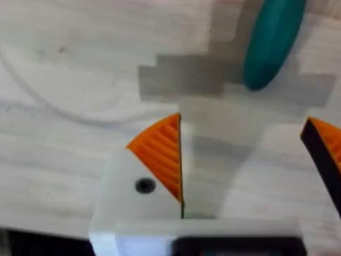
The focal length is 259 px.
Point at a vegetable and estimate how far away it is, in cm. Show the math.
Pixel: (273, 41)
Opposite edges: (251, 36), (290, 49)
Size in the image = sqrt((290 - 251)^2 + (49 - 36)^2) = 41 px
Physical size: about 3.3 cm
Distance from the camera = focal length * physical size / size in the image = 259 * 3.3 / 41 = 20.8 cm
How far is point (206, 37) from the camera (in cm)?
23.0
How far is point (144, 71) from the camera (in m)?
0.25
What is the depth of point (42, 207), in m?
0.33
